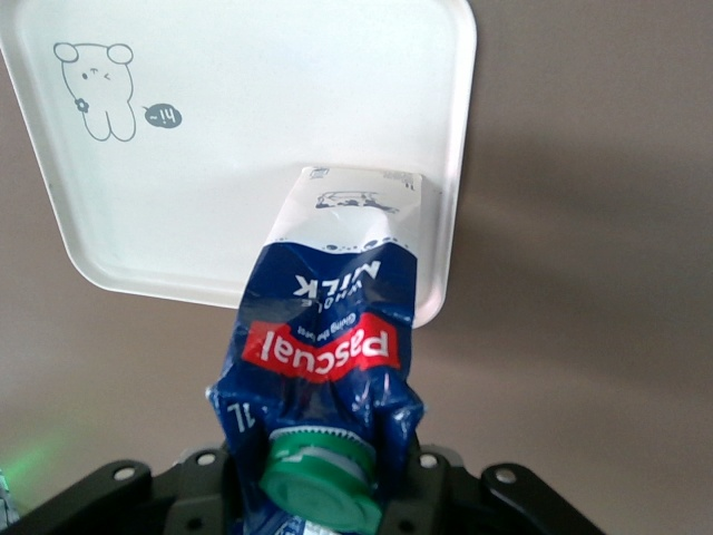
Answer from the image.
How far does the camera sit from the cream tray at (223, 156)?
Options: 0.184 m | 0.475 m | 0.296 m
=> 0.296 m
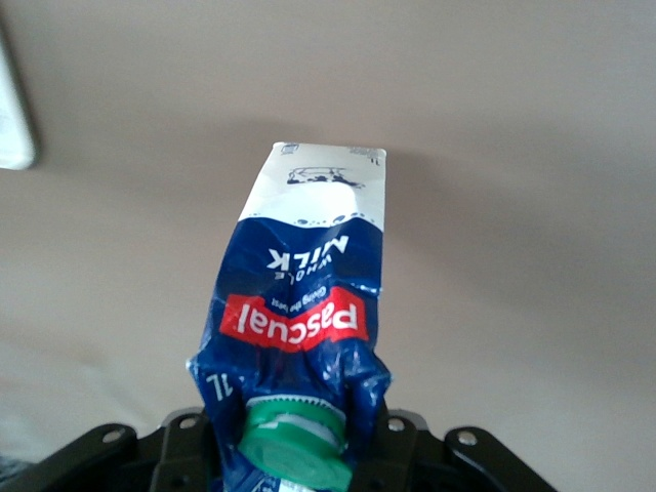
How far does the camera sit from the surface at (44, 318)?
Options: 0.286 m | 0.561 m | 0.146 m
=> 0.561 m
